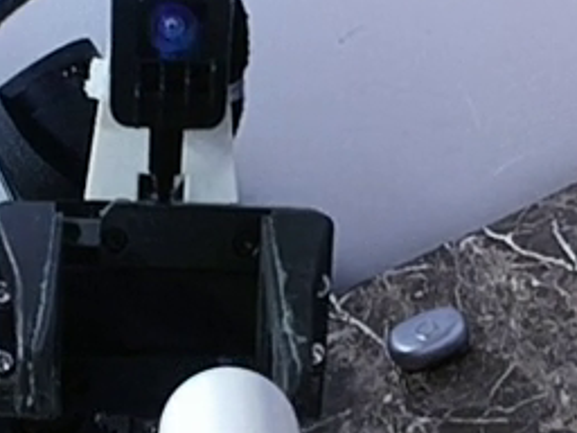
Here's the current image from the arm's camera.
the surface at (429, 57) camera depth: 72.8 centimetres
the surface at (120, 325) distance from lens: 24.1 centimetres
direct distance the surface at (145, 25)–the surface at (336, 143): 52.8 centimetres
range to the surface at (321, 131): 72.9 centimetres
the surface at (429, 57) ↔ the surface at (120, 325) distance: 55.5 centimetres
